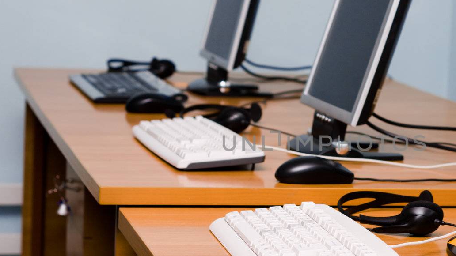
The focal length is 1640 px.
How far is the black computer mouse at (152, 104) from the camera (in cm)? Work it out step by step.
Endpoints: (125, 103), (184, 103)
True span ≈ 11.9 cm
Span in pixels = 184 − 125 = 59 px
Distance = focal length × true span ÷ span in pixels = 1640 × 11.9 ÷ 59 = 330.8 cm
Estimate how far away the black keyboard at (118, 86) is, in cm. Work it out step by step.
Endpoints: (69, 76), (181, 93)
True span ≈ 24.8 cm
Span in pixels = √((181 − 69)² + (93 − 76)²) = 113 px
Distance = focal length × true span ÷ span in pixels = 1640 × 24.8 ÷ 113 = 359.9 cm
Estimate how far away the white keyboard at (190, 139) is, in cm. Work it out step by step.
Endpoints: (132, 127), (264, 157)
True span ≈ 23.6 cm
Span in pixels = √((264 − 132)² + (157 − 127)²) = 135 px
Distance = focal length × true span ÷ span in pixels = 1640 × 23.6 ÷ 135 = 286.7 cm
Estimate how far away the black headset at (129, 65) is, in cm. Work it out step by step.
Endpoints: (106, 61), (176, 70)
True span ≈ 16.5 cm
Span in pixels = √((176 − 106)² + (70 − 61)²) = 71 px
Distance = focal length × true span ÷ span in pixels = 1640 × 16.5 ÷ 71 = 381.1 cm
